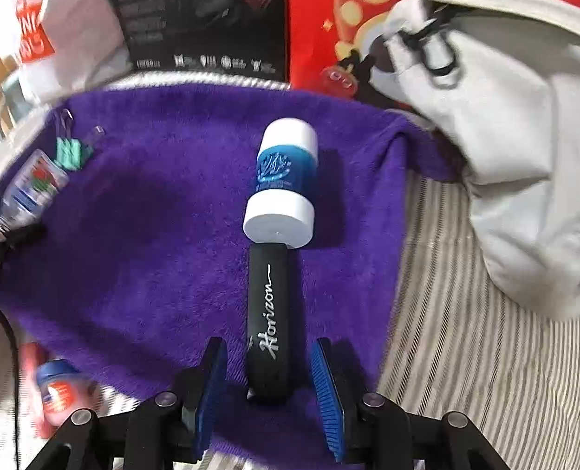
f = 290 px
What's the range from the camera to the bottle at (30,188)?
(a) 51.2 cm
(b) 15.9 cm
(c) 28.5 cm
b
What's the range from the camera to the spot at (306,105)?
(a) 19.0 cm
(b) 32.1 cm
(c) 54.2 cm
a
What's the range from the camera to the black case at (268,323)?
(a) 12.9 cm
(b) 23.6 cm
a
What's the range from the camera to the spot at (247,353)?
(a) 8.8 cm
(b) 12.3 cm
b
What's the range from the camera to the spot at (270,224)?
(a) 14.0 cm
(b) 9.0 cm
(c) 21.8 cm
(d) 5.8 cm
a
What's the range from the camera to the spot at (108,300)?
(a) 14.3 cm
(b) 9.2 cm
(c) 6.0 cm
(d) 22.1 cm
a
